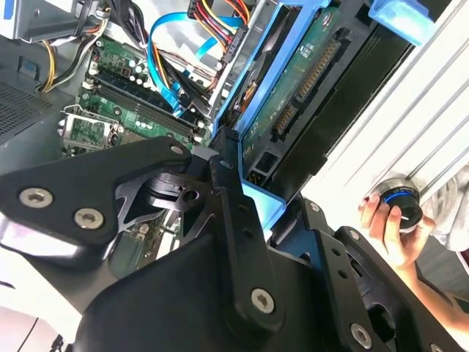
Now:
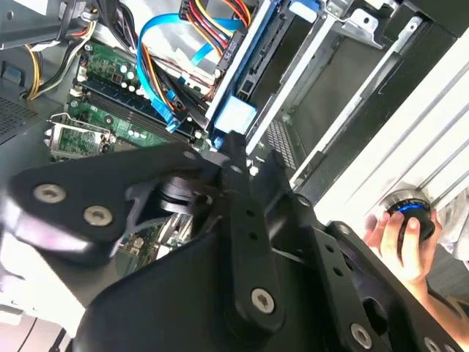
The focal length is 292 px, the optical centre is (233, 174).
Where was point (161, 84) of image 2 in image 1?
[167, 77]
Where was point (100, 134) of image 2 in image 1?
[109, 125]
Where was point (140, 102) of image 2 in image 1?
[147, 94]
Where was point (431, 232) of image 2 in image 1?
[419, 219]
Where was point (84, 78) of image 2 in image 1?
[96, 71]
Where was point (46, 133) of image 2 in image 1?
[60, 123]
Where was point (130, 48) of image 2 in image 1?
[140, 43]
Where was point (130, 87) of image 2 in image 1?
[138, 80]
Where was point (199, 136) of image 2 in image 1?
[202, 125]
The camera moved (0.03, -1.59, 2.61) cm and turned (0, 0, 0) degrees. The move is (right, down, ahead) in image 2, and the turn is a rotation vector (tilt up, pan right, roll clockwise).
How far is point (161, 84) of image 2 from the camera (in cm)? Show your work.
In image 1: (167, 77)
Lens distortion: small
Without the rotation = (167, 77) rotated by (0, 0, 0) degrees = (167, 77)
Parallax in y = 77 - 84 = -7 px, too small to triangulate
Estimated depth ≈ 29.1 cm
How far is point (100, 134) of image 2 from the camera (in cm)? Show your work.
In image 1: (109, 125)
Lens distortion: small
Without the rotation = (109, 125) rotated by (0, 0, 0) degrees = (109, 125)
Parallax in x = 109 - 100 = 9 px, too small to triangulate
Estimated depth ≈ 36.3 cm
